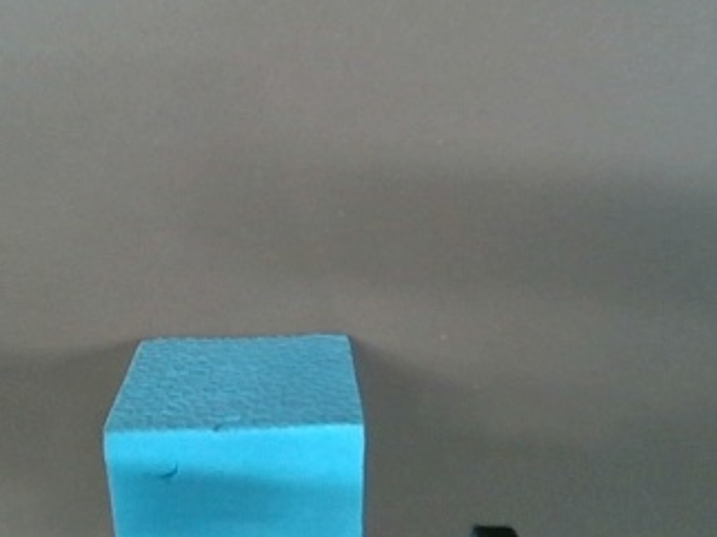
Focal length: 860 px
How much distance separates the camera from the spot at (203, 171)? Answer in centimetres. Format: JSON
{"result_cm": 23.0}
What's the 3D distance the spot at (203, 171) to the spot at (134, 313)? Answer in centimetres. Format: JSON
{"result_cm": 4.5}
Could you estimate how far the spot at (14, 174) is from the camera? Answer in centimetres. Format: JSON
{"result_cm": 22.6}
